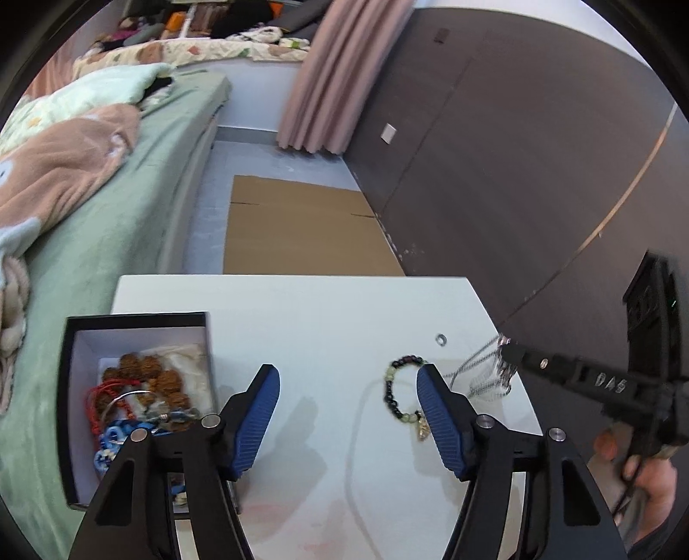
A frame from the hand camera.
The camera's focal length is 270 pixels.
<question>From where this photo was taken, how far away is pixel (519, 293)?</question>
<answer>60.3 centimeters</answer>
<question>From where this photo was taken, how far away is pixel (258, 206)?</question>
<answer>99.5 centimeters</answer>
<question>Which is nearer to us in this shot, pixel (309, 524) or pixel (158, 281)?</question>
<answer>Pixel (309, 524)</answer>
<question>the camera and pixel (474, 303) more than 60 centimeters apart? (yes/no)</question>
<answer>No</answer>
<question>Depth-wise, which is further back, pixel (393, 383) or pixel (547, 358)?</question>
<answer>Pixel (393, 383)</answer>
